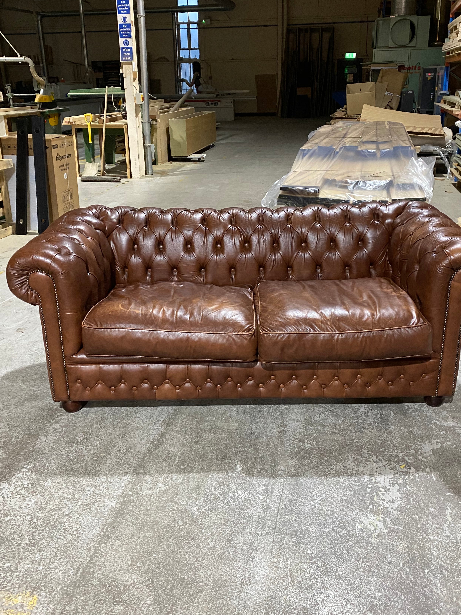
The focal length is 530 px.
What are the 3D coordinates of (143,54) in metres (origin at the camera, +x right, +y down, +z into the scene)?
(-1.18, -3.43, 7.13)

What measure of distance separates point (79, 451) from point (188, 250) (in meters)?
1.08

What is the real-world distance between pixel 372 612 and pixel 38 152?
4578 millimetres

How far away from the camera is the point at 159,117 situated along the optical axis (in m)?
8.40

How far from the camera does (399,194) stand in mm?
3954

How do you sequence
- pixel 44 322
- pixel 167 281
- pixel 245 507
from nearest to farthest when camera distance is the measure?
pixel 245 507
pixel 44 322
pixel 167 281

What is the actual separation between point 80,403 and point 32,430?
0.23 meters

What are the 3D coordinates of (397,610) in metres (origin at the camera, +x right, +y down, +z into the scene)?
(0.45, 0.81, 1.43)

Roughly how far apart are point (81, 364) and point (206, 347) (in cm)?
54

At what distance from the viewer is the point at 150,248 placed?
8.67ft

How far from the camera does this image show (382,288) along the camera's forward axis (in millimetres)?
2339

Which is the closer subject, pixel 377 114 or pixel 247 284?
pixel 247 284

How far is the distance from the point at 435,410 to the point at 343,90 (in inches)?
608

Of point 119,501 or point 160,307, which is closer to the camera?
point 119,501

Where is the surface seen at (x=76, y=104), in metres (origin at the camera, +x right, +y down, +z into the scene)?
(-3.64, -4.79, 12.47)

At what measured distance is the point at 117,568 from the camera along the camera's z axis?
1569 mm

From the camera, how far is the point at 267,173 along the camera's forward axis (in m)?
7.63

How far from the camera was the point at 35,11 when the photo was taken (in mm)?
16300

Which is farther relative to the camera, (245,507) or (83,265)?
(83,265)

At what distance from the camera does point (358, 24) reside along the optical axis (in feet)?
52.1

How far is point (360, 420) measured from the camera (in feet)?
7.39

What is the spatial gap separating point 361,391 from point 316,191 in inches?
87.9

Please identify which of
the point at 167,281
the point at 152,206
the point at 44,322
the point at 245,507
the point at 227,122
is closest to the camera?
the point at 245,507
